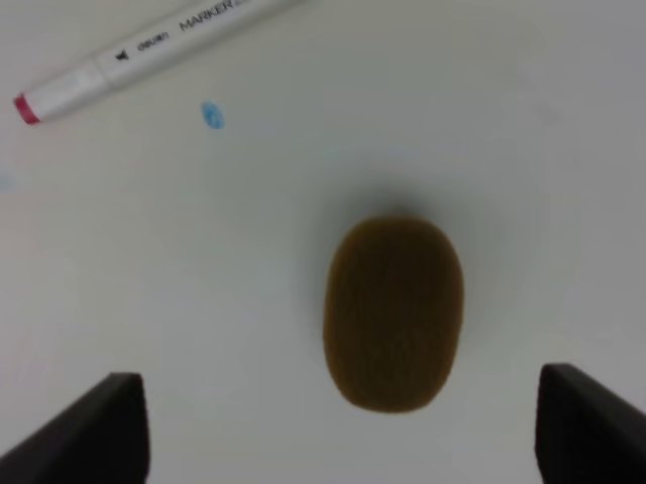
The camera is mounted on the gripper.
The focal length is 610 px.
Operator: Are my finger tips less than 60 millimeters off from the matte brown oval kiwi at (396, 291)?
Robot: No
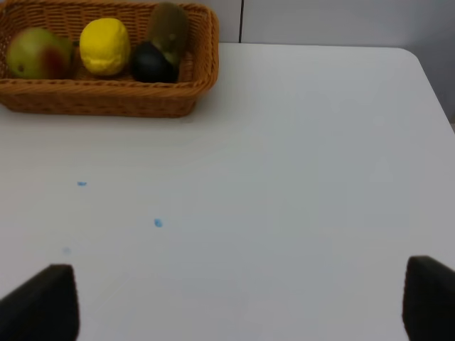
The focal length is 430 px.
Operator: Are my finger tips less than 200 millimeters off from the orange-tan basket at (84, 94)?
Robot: No
